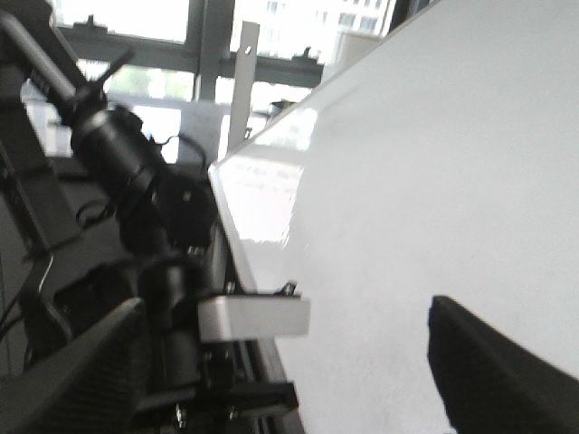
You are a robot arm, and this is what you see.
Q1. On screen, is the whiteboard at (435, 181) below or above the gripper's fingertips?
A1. In the image, the whiteboard at (435, 181) is above the gripper's fingertips.

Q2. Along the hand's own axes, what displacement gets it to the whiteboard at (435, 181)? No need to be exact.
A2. You'd move 17 cm to the right, 8 cm down and 39 cm forward.

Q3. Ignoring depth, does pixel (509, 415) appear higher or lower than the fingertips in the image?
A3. Pixel (509, 415) is lower in the image.

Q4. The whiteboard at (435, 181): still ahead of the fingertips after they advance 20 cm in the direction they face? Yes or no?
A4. Yes

